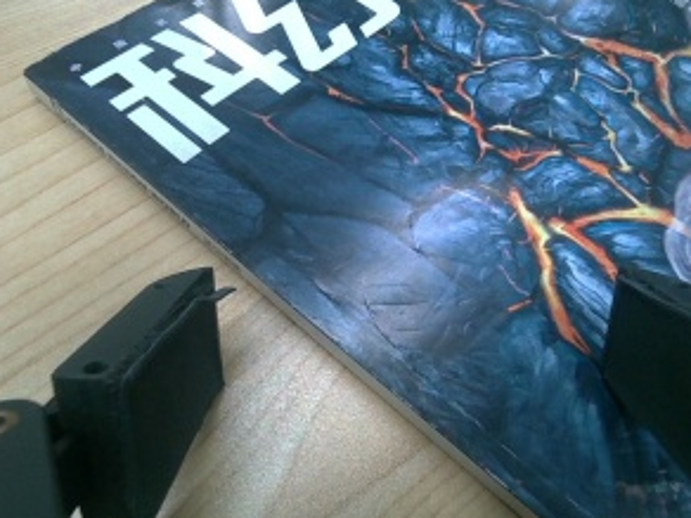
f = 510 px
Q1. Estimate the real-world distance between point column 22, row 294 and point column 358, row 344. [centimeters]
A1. About 7.1 centimeters.

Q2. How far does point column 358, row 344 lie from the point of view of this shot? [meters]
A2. Roughly 0.102 meters from the viewpoint.

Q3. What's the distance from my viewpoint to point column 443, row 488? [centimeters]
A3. I'd estimate 9.4 centimeters.

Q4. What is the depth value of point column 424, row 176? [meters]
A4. The depth is 0.122 meters.

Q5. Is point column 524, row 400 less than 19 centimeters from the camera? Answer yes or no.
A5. yes

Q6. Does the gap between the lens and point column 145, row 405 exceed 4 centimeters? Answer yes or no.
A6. yes

